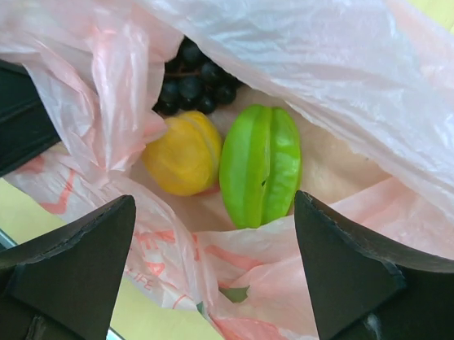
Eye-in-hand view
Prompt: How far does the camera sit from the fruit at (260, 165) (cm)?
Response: About 20.5 cm

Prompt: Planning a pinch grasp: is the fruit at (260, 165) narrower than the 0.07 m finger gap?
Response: Yes

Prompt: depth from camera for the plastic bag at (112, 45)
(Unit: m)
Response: About 0.151 m

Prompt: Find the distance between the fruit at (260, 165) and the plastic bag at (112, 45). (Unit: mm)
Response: About 109 mm

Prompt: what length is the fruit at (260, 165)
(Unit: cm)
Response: About 8.0 cm

